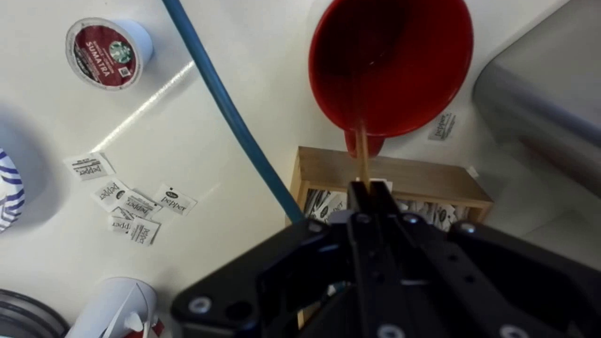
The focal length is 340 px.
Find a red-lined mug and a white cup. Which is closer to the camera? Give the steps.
Red-lined mug: at (391, 66), depth ~ 26.9 cm
White cup: at (110, 300), depth ~ 37.8 cm
Depths: 26.9 < 37.8
Answer: red-lined mug
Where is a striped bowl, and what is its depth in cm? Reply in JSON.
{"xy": [8, 193], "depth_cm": 30.0}
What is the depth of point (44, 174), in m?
0.332
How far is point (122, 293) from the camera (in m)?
0.387
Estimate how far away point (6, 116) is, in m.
0.300
